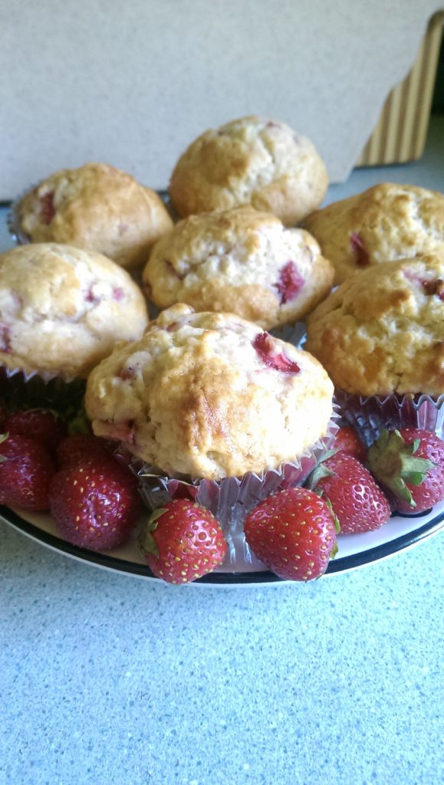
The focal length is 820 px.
What distance is the silver fluted cupcake wrapper at (x=232, y=491) from the camera at?
[1] 4.7 inches [2] 9.9 inches
2
Is the gap between the camera and the muffin at (x=211, y=395) smaller than 7 inches?
[1] No [2] Yes
1
Tell which is farther away: the spot at pixel (x=378, y=223) or the red strawberry at (x=292, y=533).
[1] the spot at pixel (x=378, y=223) [2] the red strawberry at (x=292, y=533)
1
How much more remote from the camera is the spot at pixel (x=44, y=342) than the spot at pixel (x=407, y=661)?
[1] 1.7 inches [2] 0.4 inches [3] 0.2 inches [4] 0.8 inches
1
What's the depth of the spot at pixel (x=293, y=640) in this frame?
[1] 6.9 inches [2] 14.1 inches [3] 9.9 inches
3
Distance from the silver fluted cupcake wrapper at (x=232, y=491) to the muffin at (x=211, y=395)?
[1] 2.6 inches [2] 0.6 inches [3] 1.2 inches [4] 0.3 inches
3
Estimate, in the real 3D scene, the distance from the red strawberry at (x=292, y=533) to the spot at pixel (x=44, y=342).
[1] 8.8 inches [2] 4.5 inches
2
